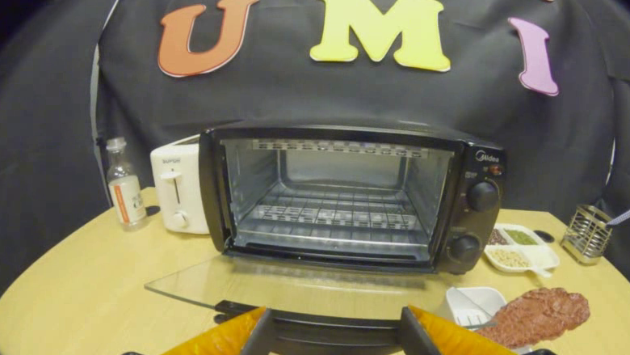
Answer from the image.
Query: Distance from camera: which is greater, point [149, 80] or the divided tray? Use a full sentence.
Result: Checking point [149, 80] against the divided tray, the farther from the camera turns out to be point [149, 80].
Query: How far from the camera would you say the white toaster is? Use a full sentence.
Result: By my estimate, the white toaster is 37.2 cm from the camera.
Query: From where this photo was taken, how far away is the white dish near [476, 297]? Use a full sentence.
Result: In this image, the depth of the white dish near [476, 297] is roughly 20.5 cm.
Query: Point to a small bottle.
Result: [124, 186]
